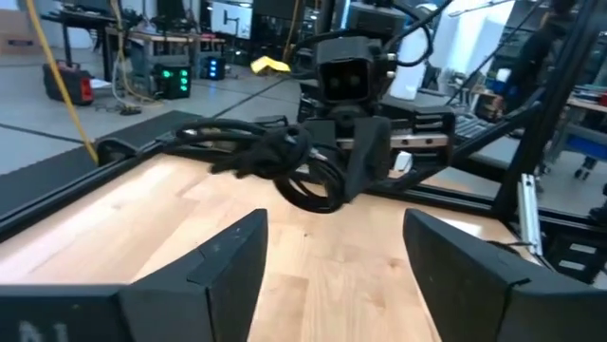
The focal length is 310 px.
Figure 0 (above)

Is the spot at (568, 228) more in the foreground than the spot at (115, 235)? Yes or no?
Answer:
No.
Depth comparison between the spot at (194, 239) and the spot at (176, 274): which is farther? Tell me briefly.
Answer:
The spot at (194, 239) is the more distant one.
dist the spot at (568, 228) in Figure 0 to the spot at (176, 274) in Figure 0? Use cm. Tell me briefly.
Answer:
Approximately 77.2 cm.
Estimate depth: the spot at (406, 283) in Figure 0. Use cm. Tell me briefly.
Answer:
39.6 cm, roughly.
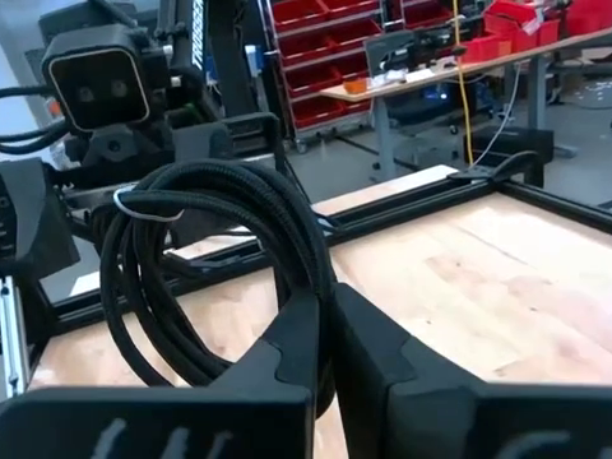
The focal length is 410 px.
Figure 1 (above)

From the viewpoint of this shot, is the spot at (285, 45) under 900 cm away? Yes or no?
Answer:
Yes.
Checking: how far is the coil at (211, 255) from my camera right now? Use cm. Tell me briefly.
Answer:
Around 61.2 cm.
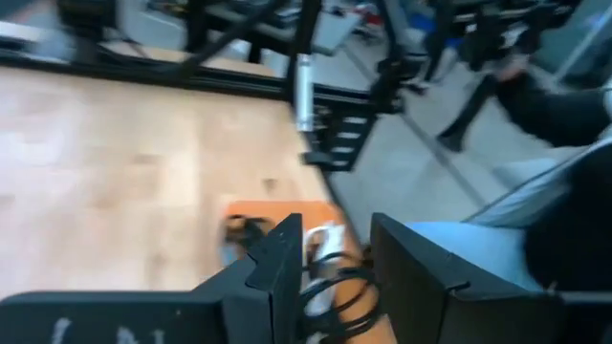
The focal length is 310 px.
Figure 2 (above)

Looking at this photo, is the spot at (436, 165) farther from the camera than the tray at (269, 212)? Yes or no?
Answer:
Yes.
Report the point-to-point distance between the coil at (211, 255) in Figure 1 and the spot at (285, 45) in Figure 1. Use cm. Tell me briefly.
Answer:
Roughly 324.0 cm in a straight line.
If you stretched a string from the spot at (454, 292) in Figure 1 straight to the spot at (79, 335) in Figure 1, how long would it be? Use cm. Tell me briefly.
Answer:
About 47.2 cm, straight-line.
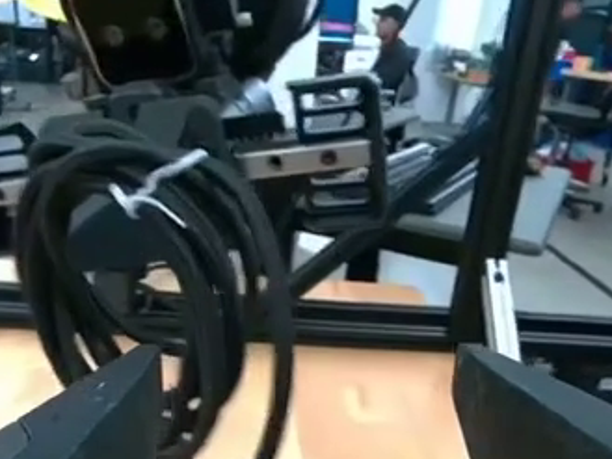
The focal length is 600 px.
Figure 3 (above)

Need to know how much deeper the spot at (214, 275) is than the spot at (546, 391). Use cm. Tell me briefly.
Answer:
Something like 4.6 cm.
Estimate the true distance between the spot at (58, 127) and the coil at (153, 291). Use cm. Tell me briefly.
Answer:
My estimate is 45.0 cm.
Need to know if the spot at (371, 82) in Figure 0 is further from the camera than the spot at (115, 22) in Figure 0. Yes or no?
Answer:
No.
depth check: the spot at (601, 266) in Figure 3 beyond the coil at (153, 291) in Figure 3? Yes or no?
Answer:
Yes.
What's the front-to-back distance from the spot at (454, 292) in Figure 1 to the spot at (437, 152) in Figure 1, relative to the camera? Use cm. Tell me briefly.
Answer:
Something like 271.4 cm.
